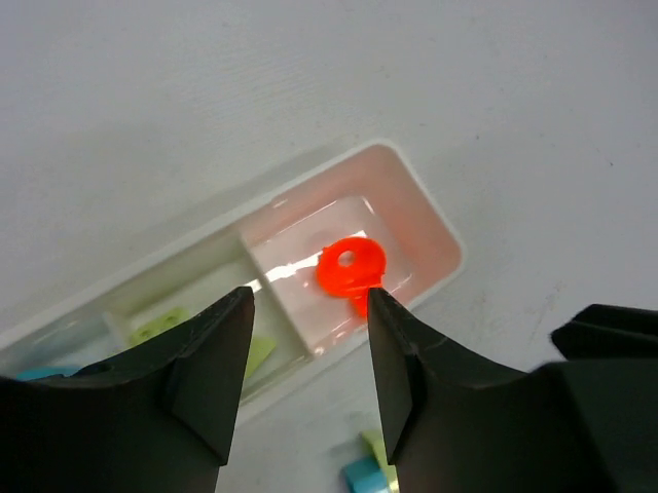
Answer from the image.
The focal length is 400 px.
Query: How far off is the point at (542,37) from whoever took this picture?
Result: 37.0 cm.
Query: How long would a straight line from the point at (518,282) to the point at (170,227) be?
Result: 26.0 cm.
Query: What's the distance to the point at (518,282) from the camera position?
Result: 30.8 cm.
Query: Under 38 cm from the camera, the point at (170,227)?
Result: Yes.
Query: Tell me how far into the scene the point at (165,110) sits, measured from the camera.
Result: 29.5 cm.
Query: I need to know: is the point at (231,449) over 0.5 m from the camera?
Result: No.
